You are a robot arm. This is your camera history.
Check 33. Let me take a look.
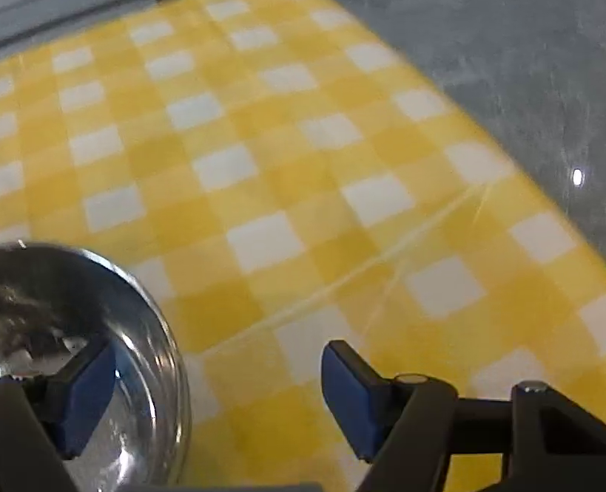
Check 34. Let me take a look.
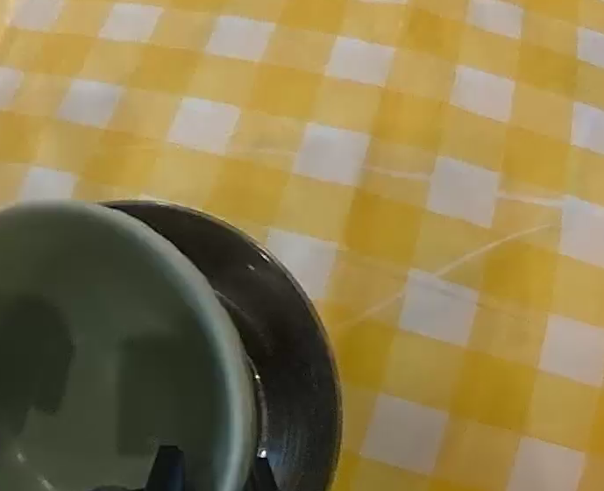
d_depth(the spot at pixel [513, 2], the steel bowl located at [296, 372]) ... 20.3cm
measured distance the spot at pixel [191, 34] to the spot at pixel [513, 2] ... 18.5cm
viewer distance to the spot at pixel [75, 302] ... 14.5cm
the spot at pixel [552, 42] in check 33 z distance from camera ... 110.6cm
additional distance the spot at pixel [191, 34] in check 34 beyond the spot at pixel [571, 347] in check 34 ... 7.2cm
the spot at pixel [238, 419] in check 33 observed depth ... 21.7cm
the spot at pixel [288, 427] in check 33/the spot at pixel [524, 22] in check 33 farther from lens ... the spot at pixel [524, 22] in check 33
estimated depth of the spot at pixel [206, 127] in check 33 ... 32.5cm
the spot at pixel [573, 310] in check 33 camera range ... 24.1cm
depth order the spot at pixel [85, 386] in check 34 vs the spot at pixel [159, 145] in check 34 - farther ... the spot at pixel [159, 145] in check 34
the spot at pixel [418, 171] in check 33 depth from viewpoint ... 29.7cm
